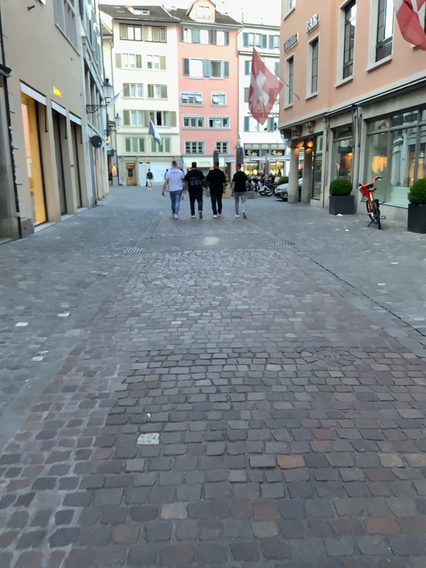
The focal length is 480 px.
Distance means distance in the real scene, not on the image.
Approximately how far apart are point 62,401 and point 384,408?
1.85 metres

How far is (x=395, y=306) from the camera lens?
4699 millimetres

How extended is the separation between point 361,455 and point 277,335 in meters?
1.76

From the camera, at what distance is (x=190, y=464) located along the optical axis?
2139 mm

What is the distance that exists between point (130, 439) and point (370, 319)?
269cm

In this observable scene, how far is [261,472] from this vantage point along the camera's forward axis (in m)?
2.06

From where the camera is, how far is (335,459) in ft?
7.09

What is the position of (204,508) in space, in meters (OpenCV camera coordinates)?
(-0.03, 0.89, 1.84)

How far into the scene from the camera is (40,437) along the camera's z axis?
2.43 metres

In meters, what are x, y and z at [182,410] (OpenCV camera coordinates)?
(-0.17, 0.74, 2.65)

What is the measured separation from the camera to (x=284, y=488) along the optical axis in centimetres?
196

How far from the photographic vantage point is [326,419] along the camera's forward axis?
2520 mm

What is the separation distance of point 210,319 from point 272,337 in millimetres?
717

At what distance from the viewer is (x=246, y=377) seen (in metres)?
3.08

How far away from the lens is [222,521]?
1.77 meters

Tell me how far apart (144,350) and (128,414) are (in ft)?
3.31

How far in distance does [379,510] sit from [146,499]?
0.91 metres

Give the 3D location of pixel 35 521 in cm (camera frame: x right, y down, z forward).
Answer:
(-68, 93, 182)
